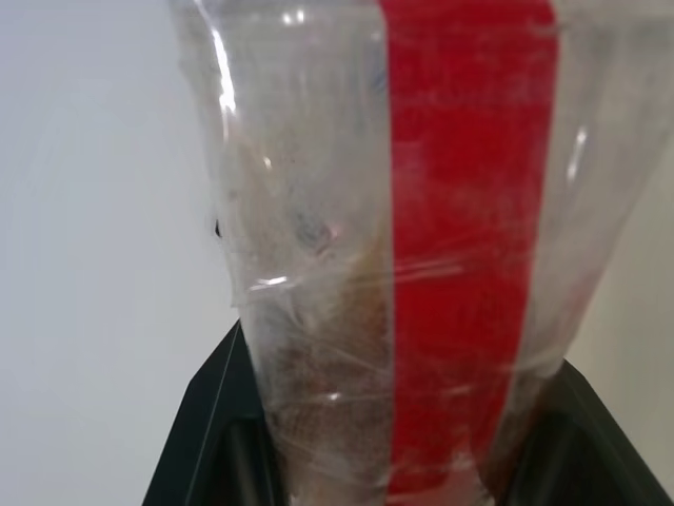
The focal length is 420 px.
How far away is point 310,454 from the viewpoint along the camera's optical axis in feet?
0.21

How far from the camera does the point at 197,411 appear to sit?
0.06m

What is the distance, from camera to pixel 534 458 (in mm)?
67

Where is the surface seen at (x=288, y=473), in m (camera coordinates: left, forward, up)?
(0.008, 0.066, -0.035)

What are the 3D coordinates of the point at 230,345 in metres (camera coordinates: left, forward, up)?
(0.019, 0.073, -0.016)

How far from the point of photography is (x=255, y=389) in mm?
63

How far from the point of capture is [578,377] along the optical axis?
2.88 inches

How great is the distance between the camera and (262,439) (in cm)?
6.2

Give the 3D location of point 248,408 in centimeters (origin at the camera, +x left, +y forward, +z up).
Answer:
(1.4, 6.2, -2.3)

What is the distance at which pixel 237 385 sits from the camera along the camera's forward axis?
0.213 ft

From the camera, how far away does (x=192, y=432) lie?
0.06 m

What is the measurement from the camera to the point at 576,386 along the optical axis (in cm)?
7.1
